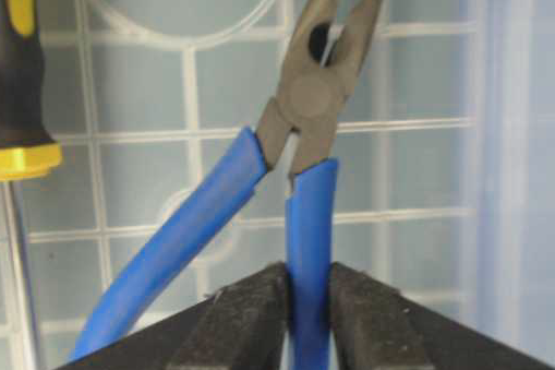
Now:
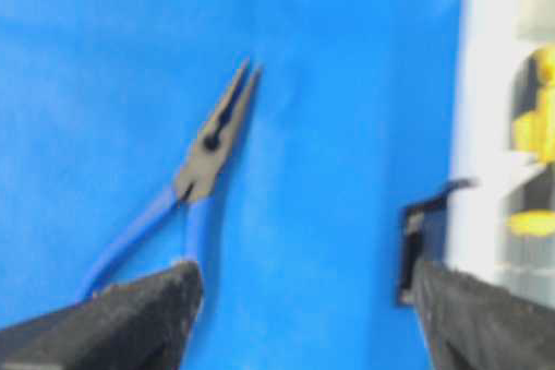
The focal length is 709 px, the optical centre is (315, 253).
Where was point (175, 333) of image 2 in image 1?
on the gripper
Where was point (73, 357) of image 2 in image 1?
on the gripper
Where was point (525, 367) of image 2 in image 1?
on the gripper
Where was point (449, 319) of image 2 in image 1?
on the gripper
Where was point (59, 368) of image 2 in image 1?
on the gripper
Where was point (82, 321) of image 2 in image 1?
on the gripper
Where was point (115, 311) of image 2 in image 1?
on the gripper
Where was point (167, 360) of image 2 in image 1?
on the gripper
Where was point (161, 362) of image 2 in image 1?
on the gripper
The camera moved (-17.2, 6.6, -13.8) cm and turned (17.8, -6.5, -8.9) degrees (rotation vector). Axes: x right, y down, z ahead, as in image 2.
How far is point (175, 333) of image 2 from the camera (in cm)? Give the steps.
Same point in image 1: it moves with the camera, so can't triangulate
Depth by eye ~ 14.3 cm
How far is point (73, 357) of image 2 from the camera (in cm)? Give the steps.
Same point in image 1: it moves with the camera, so can't triangulate
Depth by eye ~ 9.5 cm
